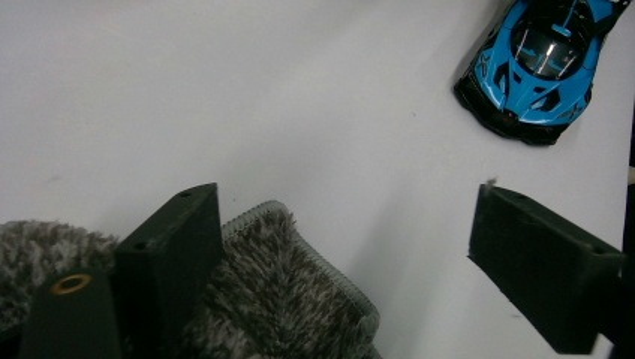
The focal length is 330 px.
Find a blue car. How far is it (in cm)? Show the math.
Position in the image: (523, 86)
Edge pixels: (497, 24), (591, 85)
Apparent span = √((591 − 497)² + (85 − 24)²) = 112 px
Real span ≈ 6.4 cm
Distance from the camera = focal length × real span ÷ apparent span = 330 × 6.4 ÷ 112 = 18.9 cm
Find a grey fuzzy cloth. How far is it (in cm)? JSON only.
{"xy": [283, 310], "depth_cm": 10.5}
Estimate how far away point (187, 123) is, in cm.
17.1
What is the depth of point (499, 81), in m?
0.184
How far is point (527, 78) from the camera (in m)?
0.184
